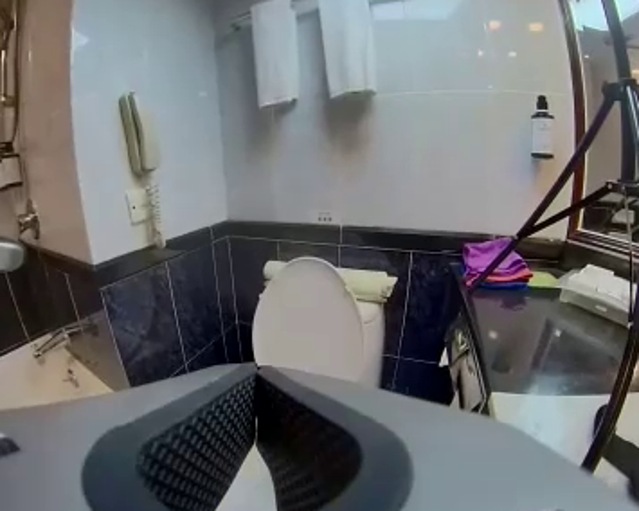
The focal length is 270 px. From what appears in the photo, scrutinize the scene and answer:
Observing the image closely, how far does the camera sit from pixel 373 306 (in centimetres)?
83.7

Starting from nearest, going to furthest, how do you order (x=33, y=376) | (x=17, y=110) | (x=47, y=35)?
1. (x=47, y=35)
2. (x=17, y=110)
3. (x=33, y=376)

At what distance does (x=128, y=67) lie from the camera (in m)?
0.509

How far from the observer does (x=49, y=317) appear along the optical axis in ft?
2.684

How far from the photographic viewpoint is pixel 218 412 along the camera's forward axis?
83 mm

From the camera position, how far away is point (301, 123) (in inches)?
32.72

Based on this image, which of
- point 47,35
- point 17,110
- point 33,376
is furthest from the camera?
point 33,376

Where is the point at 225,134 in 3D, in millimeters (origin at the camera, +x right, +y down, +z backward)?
(-343, -462, -922)

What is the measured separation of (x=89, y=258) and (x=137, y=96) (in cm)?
44.1

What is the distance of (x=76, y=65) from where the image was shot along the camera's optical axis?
37.7 cm

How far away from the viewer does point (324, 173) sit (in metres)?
0.866

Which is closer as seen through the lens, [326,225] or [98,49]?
[98,49]

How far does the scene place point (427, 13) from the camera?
0.614 m

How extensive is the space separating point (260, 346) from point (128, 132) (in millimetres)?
747

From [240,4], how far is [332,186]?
769 mm

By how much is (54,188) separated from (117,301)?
369 millimetres

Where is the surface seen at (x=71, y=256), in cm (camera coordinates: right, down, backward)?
(-68.0, 1.7, -56.1)

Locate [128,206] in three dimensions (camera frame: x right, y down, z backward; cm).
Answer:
(-50.0, -12.6, -59.6)

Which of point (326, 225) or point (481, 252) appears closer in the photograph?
point (481, 252)

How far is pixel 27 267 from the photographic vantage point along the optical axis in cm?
77.8

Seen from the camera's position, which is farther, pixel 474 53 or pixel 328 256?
pixel 328 256

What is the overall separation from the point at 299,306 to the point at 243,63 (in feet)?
2.833

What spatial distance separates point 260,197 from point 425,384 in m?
0.933
